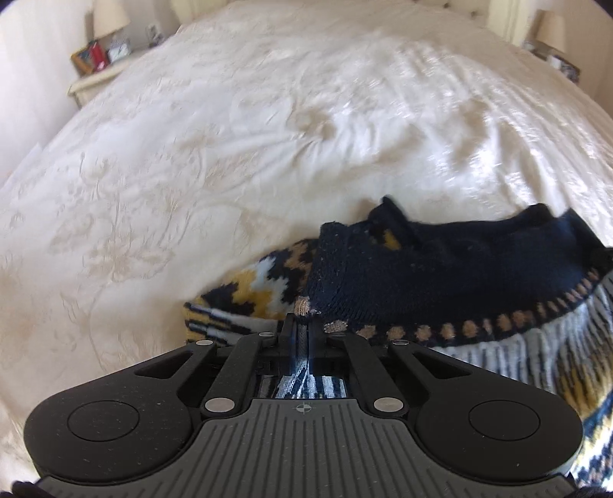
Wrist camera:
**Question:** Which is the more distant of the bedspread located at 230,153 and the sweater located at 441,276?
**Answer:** the bedspread

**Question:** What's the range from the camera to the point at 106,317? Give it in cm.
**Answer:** 17.0 cm

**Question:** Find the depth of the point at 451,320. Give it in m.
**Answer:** 0.161 m

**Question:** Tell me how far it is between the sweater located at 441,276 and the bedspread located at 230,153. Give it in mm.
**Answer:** 227 mm

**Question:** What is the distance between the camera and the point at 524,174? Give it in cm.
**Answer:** 26.5 cm

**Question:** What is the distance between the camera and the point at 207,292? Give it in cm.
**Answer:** 18.4 cm

